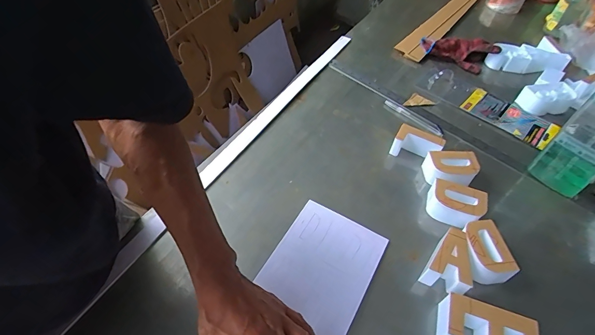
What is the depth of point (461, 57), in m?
0.876
